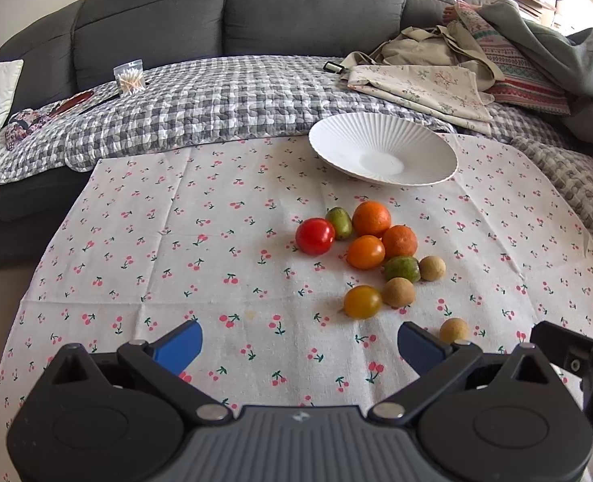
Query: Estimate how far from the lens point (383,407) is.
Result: In this image, the depth of point (383,407) is roughly 5.9 centimeters.
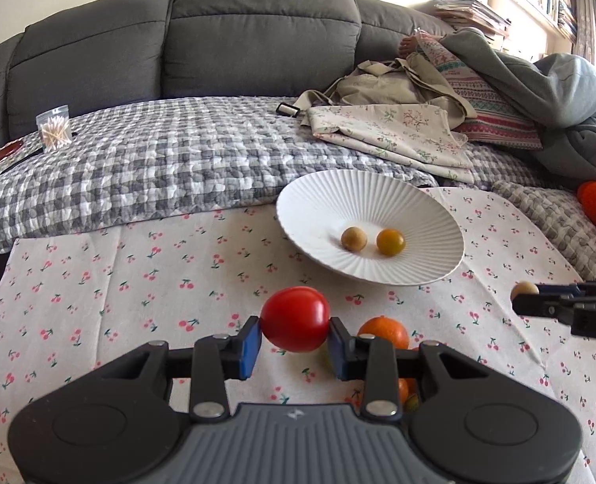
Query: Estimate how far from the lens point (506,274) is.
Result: In this image, the depth of point (506,274) is roughly 31.4 centimeters.
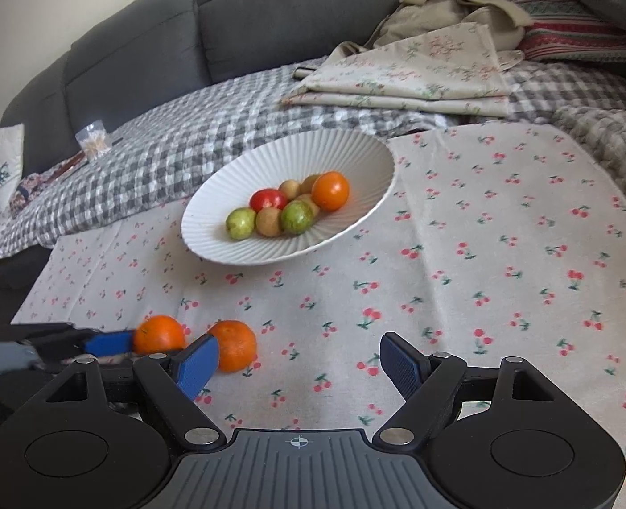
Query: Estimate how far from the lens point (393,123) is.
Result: In this image, the depth of point (393,123) is roughly 36.7 centimeters.
